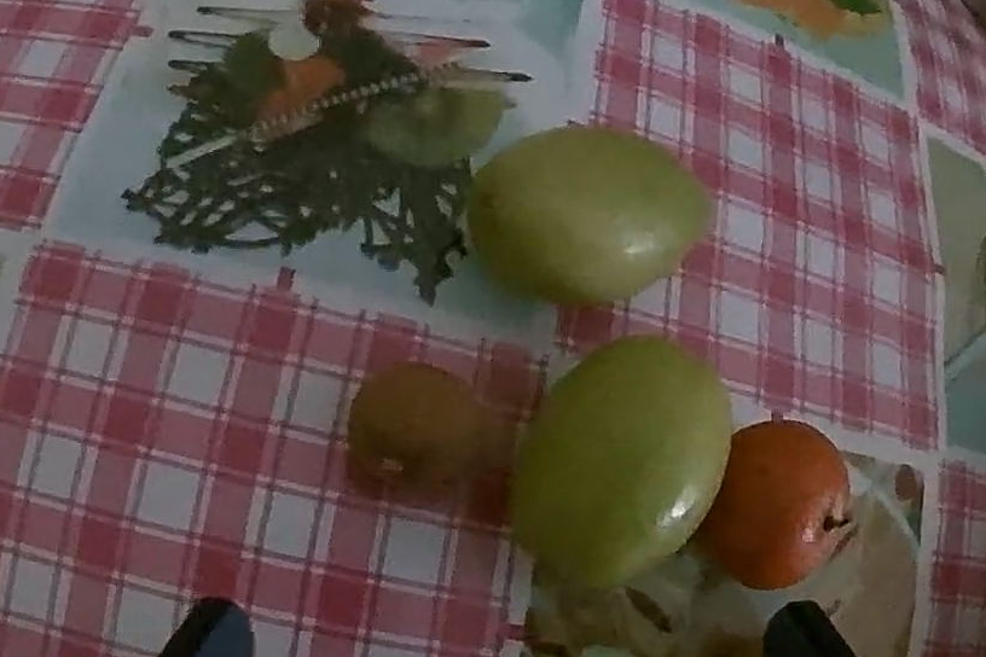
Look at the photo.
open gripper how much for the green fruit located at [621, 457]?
3.8 centimetres
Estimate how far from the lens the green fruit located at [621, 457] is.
13.2 centimetres
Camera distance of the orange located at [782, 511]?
14.4 centimetres
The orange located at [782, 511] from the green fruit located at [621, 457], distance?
4.0 centimetres
